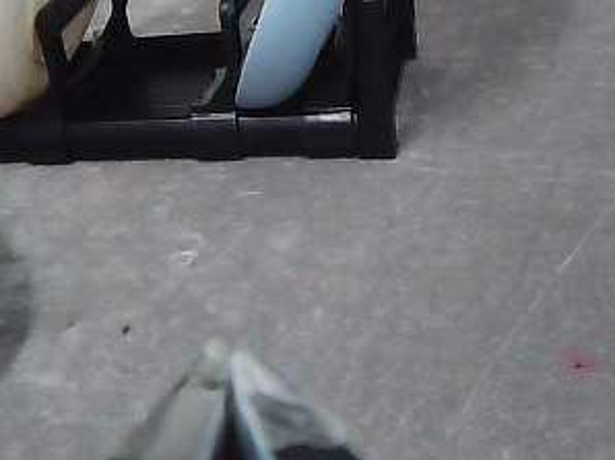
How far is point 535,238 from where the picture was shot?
36.6cm

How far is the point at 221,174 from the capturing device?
43.9 centimetres

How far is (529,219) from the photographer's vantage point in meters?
0.376

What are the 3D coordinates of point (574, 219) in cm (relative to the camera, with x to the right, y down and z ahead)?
(10.3, -0.4, 37.2)

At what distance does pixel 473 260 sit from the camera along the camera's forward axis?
0.358 meters

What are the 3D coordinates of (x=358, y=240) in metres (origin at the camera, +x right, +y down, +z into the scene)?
(0.020, 0.004, 0.380)

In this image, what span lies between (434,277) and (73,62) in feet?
0.860

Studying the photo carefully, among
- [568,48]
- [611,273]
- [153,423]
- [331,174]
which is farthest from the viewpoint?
[568,48]

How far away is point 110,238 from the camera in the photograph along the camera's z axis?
1.336 feet

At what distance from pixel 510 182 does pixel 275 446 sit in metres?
0.315

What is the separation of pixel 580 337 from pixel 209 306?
133 millimetres

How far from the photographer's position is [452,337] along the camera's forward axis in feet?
1.064

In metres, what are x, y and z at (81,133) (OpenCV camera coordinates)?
(-0.115, -0.049, 0.463)

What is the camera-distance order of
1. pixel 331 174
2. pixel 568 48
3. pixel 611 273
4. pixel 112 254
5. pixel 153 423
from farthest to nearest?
pixel 568 48, pixel 331 174, pixel 112 254, pixel 611 273, pixel 153 423

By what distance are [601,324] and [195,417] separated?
9.51 inches

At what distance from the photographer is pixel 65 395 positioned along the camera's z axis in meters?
0.326

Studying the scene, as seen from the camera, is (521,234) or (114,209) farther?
(114,209)

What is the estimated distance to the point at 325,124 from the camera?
1.414ft

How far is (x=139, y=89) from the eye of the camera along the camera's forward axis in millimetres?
517

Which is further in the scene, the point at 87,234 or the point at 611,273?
the point at 87,234

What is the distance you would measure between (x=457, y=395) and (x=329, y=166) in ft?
0.522

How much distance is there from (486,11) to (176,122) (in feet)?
0.704

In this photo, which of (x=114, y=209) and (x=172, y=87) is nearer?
(x=114, y=209)
